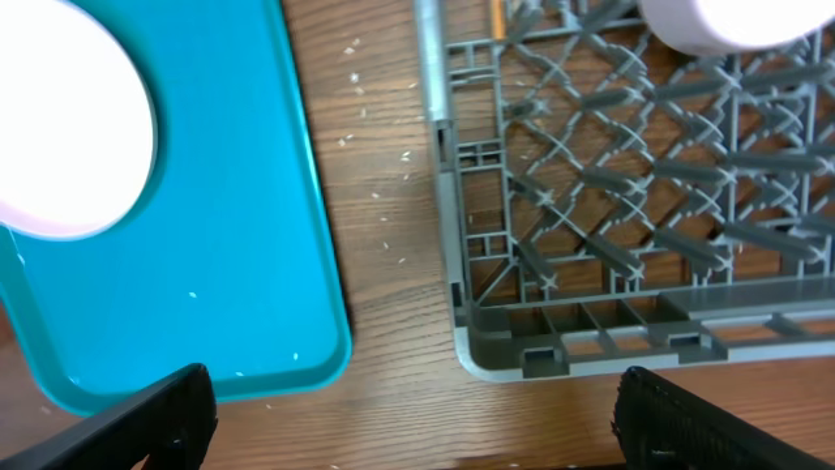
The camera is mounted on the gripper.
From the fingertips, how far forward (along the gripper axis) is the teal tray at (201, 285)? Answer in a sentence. To be level with the teal tray, the gripper must still advance 0.249 metres.
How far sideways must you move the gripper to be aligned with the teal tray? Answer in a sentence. The left/right gap between the gripper fingers and the teal tray measures 0.191 metres to the left.
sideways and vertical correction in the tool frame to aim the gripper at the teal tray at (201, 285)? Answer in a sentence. To center the teal tray at (201, 285) on the tool axis, the gripper moves 0.191 metres to the left and 0.127 metres down.
